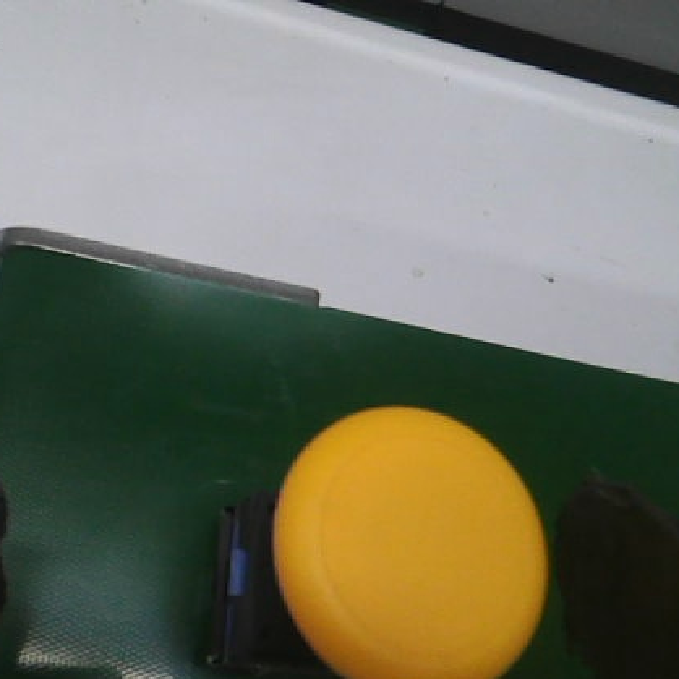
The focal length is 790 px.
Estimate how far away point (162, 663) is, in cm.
16.1
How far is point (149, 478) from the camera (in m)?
0.174
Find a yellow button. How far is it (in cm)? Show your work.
Position in the image: (412, 555)
Opposite edges: (274, 555), (545, 555)
Size in the image = 545 - 274 = 271 px
Actual size ~ 3.6 cm
Depth = focal length * actual size / size in the image = 790 * 3.6 / 271 = 10.5 cm
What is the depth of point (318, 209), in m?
0.295
